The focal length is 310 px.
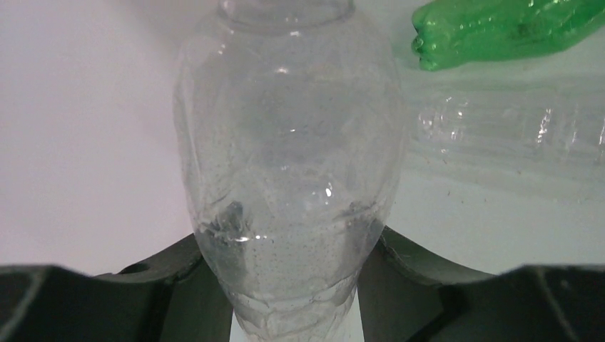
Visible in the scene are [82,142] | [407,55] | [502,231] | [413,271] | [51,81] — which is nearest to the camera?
[413,271]

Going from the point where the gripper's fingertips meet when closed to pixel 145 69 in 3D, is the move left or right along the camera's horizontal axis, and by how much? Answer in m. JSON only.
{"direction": "left", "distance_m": 0.291}

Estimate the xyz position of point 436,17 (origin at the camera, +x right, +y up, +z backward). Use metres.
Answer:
(0.109, 0.128, -0.251)

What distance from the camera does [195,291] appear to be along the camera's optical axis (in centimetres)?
7.5

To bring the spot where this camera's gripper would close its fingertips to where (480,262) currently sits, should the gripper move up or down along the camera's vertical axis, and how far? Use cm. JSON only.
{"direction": "down", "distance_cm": 6.4}

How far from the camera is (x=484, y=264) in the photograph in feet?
0.892

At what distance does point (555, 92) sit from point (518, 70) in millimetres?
34

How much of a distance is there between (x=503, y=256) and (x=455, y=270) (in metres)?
0.238

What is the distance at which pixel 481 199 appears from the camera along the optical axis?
27.5 centimetres

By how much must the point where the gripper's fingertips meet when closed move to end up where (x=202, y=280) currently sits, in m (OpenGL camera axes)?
(-0.024, -0.011, 0.070)

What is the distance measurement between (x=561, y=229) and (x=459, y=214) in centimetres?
7.5

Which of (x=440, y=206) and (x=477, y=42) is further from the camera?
(x=440, y=206)

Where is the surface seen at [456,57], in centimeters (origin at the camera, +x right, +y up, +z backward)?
(12.7, 9.6, -25.4)

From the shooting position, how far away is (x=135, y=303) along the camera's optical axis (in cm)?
5.0

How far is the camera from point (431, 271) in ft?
0.224

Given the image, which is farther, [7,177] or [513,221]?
[7,177]

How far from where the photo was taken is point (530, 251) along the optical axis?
247mm

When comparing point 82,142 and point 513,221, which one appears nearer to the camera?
point 513,221

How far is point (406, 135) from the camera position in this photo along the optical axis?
33.3 centimetres

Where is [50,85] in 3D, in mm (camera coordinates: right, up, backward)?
(-413, 140, -492)

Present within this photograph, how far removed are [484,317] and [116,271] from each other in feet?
2.730

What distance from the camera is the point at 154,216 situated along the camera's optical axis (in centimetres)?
70.1

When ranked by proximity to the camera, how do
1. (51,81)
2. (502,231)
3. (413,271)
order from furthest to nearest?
(51,81) → (502,231) → (413,271)

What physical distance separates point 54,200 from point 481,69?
0.708 m

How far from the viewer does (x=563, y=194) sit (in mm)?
233

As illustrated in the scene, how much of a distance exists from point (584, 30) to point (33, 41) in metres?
0.660

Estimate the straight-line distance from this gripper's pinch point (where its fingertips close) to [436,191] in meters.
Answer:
0.206
